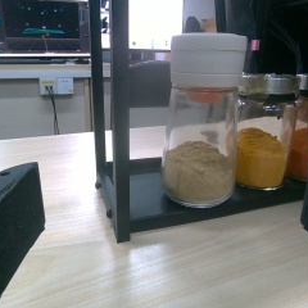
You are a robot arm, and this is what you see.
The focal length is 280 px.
Q1. What's farther from the viewpoint: the surface at (x=115, y=34) or the white-capped jar seen at (x=202, y=121)? Reply in plain English.
A1. Between the surface at (x=115, y=34) and the white-capped jar seen at (x=202, y=121), the object deeper in the scene is the white-capped jar seen at (x=202, y=121).

Q2. How far is the surface at (x=186, y=278) from me, looking through this camera in millimeters? Reply in plain English.
A2. The distance from the camera to the surface at (x=186, y=278) comes out to 197 millimetres.

Q3. Nearer to camera: the surface at (x=301, y=132), or the surface at (x=60, y=121)? Reply in plain English.
A3. Of the surface at (x=301, y=132) and the surface at (x=60, y=121), nearest the camera position is the surface at (x=301, y=132).

Q4. depth check: the surface at (x=273, y=173) vs the surface at (x=43, y=87), which is farther
Reply in plain English.
A4. For the surface at (x=273, y=173) versus the surface at (x=43, y=87), the deeper object is the surface at (x=43, y=87).

Q5. At what distance from the camera does the surface at (x=60, y=34) appear in millimeters? Reply in plain English.
A5. Relative to the camera, the surface at (x=60, y=34) sits at a depth of 1761 millimetres.

